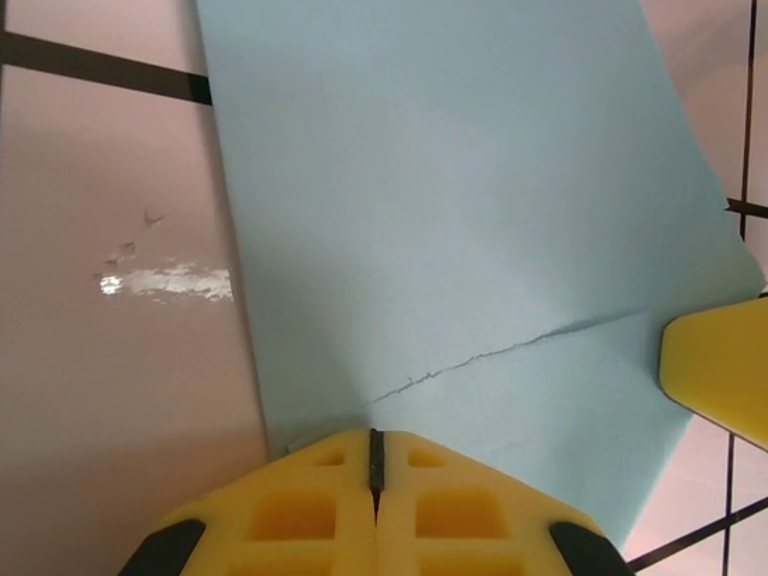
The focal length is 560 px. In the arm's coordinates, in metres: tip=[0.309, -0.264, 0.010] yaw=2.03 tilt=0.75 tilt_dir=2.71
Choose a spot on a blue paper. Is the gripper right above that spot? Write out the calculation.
Blue paper: pixel (470, 176)
Spot straight below the gripper: (364, 453)
Offset right in the picture ≈ 0.024 m
Offset up in the picture ≈ 0.049 m
Picture right, in the arm's axes = (cos(yaw), sin(yaw)) = (cos(2.03), sin(2.03)) = (-0.443, 0.896)
Picture up, in the arm's axes = (-sin(yaw), cos(yaw)) = (-0.896, -0.443)
Move = offset right × picture right + offset up × picture up = 0.024 × (-0.443, 0.896) + 0.049 × (-0.896, -0.443) = (-0.055, 0.000) m
Target = tip + move = (0.309, -0.264) + (-0.055, 0.000) = (0.254, -0.264) m
Distance to move = √((-0.055)² + 0.000²) = 0.055 m
Lined up (within 0.02 m)? 0.055 ≥ 0.02, so no
